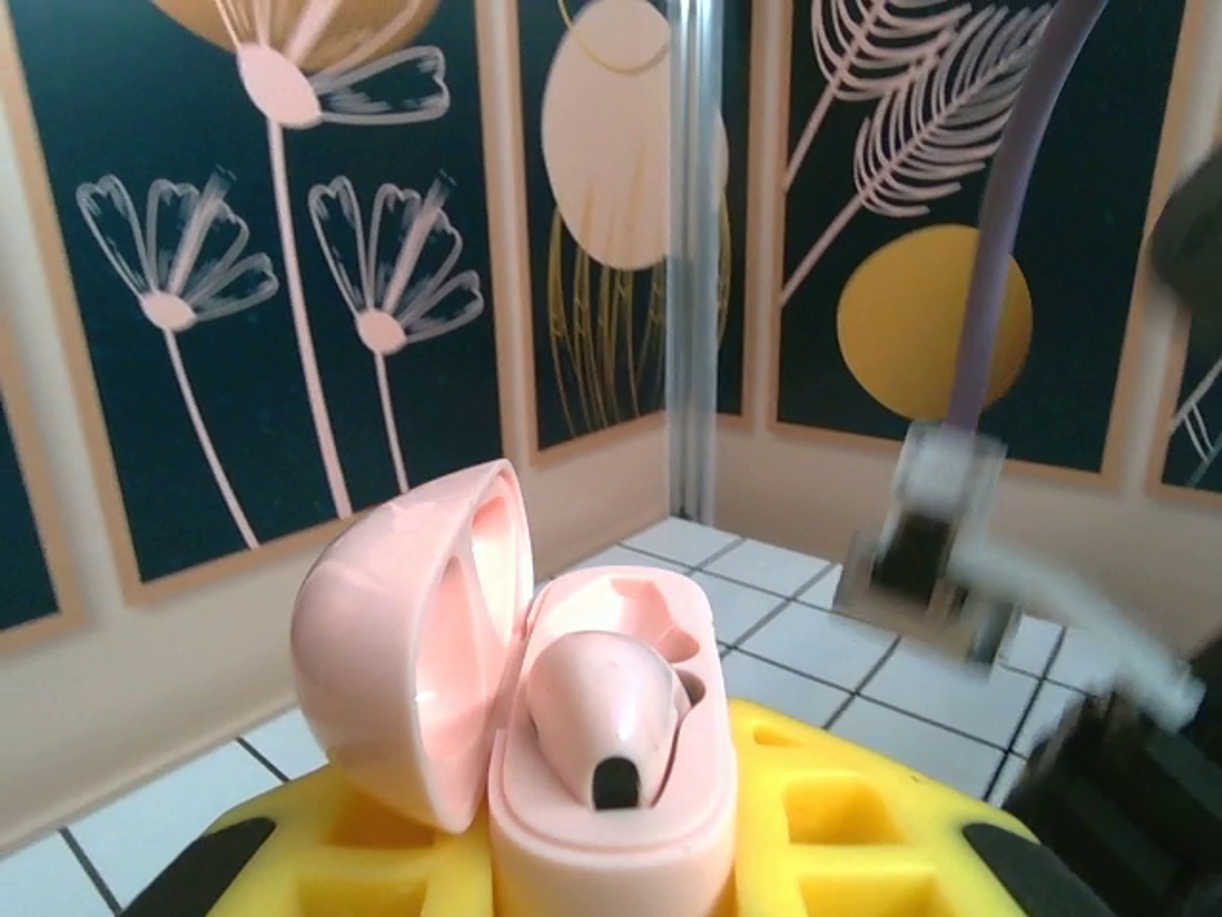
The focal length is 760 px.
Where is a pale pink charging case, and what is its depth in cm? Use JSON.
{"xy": [611, 854], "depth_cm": 5.7}
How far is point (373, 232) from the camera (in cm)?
54.8
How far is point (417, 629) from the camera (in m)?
0.06
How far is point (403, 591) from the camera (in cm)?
6.2
